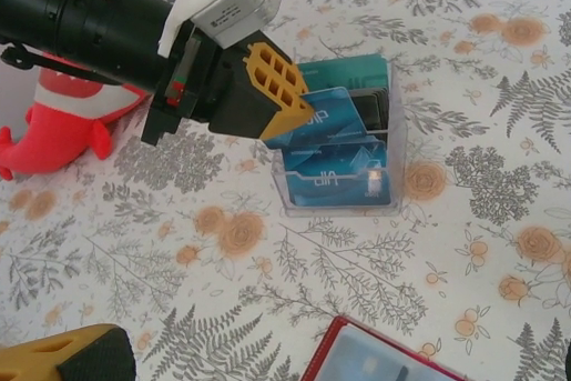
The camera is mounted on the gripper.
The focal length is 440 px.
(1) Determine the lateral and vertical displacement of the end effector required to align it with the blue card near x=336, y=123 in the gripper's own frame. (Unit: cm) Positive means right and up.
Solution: -1, -3
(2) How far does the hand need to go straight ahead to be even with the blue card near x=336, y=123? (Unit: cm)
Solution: 25
